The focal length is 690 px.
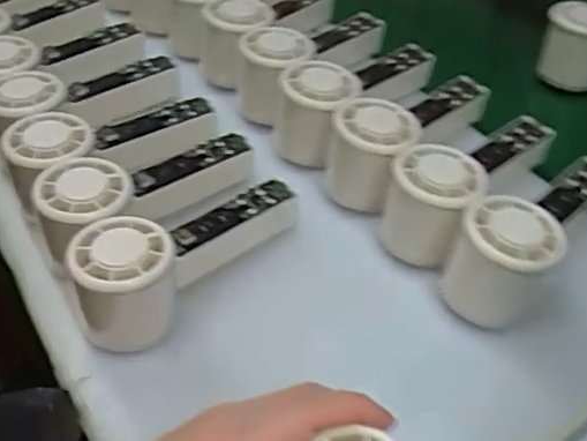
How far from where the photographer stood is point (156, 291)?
15.64 inches

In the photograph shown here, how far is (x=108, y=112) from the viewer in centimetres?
52.4

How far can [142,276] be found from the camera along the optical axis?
0.36 m

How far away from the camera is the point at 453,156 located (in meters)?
0.43

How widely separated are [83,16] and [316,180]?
27.9 cm

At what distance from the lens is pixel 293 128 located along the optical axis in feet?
1.73

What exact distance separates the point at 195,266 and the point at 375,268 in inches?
4.53

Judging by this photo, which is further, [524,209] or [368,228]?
[368,228]

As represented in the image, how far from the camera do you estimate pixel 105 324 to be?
0.41m

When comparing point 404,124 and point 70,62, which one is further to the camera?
point 70,62

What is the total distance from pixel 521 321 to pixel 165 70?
1.066 ft

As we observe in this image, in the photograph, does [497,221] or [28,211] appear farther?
[28,211]

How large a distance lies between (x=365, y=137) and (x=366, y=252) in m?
0.07

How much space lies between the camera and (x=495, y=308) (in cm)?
40.1

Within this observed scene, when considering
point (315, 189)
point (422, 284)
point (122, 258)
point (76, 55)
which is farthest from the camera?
point (76, 55)

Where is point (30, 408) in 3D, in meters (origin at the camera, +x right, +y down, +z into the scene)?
(-0.113, 0.081, 0.299)

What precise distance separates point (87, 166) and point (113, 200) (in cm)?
3.5

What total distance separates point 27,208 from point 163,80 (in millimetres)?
151

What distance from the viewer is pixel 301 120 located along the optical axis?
0.52m

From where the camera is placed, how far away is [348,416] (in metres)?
0.30

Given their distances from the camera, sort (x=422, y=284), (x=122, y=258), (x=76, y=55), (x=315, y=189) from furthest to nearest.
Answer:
(x=76, y=55), (x=315, y=189), (x=422, y=284), (x=122, y=258)

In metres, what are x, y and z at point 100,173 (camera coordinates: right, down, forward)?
(-0.117, -0.028, 0.422)

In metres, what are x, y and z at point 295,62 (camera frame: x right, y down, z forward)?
(0.002, -0.112, 0.493)
